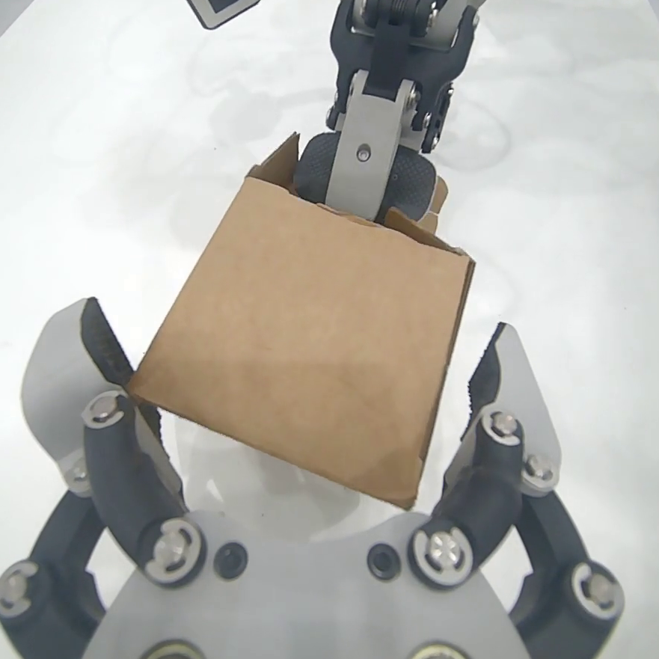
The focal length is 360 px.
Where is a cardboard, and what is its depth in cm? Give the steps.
Location: (308, 334)
Endpoints: (200, 256), (449, 358)
Apparent size = √((449 - 200)² + (358 - 256)²) = 269 px
Actual size ≈ 8.2 cm
Distance from the camera = focal length · actual size / apparent size = 360 · 8.2 / 269 = 11.0 cm
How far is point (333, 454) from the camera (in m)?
0.093
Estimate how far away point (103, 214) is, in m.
0.209
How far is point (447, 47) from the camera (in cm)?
11.9
